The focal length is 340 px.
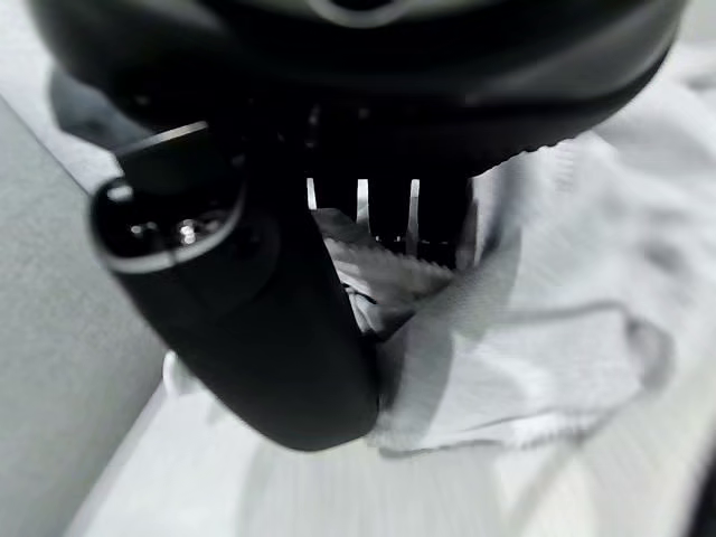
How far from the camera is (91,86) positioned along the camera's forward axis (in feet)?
0.151

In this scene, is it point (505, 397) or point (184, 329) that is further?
point (505, 397)

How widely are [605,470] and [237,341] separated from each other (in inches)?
5.64

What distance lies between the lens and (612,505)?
11.8cm

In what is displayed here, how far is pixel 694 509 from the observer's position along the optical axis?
0.110m

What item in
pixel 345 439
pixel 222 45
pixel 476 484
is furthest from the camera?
pixel 476 484

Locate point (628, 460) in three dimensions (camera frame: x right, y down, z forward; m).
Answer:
(0.100, 0.066, 0.124)

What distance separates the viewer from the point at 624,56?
0.052m

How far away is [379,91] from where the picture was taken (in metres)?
0.049

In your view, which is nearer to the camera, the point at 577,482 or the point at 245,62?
the point at 245,62

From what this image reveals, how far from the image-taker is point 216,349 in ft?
0.201

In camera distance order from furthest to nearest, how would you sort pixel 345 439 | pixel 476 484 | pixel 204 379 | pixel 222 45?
pixel 476 484
pixel 345 439
pixel 204 379
pixel 222 45

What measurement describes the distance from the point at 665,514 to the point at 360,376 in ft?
0.395

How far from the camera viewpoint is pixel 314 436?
8.7 cm

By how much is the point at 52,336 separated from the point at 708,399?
36.5 centimetres

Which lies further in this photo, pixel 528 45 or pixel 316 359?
pixel 316 359

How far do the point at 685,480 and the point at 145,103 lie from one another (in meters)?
0.185

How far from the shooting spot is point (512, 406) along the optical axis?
0.400 ft

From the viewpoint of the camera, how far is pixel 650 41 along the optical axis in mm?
52

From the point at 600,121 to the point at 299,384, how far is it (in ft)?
0.258

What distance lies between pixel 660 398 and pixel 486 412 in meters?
0.069

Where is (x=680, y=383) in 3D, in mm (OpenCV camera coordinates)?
(124, 40, 129)

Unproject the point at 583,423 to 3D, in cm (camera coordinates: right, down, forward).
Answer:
(8.3, 5.3, 12.4)
